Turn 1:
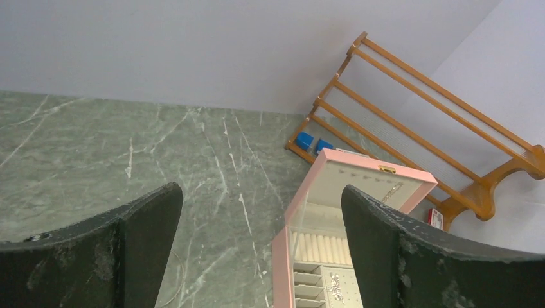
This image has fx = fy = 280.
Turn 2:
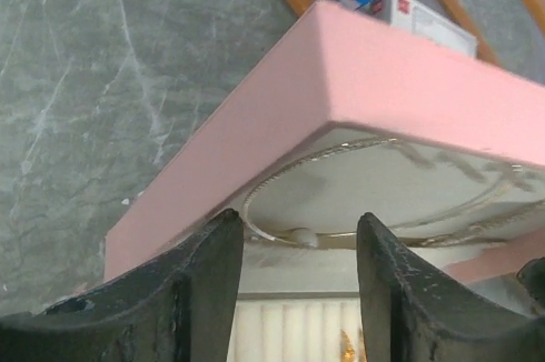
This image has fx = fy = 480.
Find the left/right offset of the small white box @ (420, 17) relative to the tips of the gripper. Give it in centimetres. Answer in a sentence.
Seen from the wrist camera, the small white box @ (420, 17) is offset from the fingertips by 9.3 centimeters right.

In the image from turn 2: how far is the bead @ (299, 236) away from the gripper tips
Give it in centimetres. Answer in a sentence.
The bead @ (299, 236) lies roughly 6.5 centimeters from the fingertips.

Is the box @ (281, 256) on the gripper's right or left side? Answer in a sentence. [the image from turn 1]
Measured against the claw, the box @ (281, 256) lies right.

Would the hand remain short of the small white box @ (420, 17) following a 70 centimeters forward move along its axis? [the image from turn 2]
no

